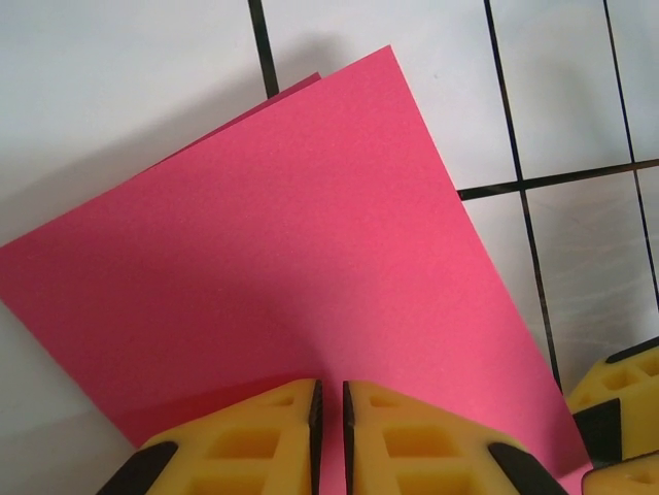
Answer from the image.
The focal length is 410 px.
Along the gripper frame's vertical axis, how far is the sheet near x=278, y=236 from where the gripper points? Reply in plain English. The gripper should go 3.5 cm up.
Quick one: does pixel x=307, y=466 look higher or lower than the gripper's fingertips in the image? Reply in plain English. In the image, pixel x=307, y=466 appears lower than the gripper's fingertips.
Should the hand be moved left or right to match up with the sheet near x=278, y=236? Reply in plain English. Left.
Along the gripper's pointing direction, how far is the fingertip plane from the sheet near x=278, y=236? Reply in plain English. The sheet near x=278, y=236 is 1.3 cm ahead.
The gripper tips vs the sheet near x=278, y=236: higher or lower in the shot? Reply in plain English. The gripper tips are lower in the shot.
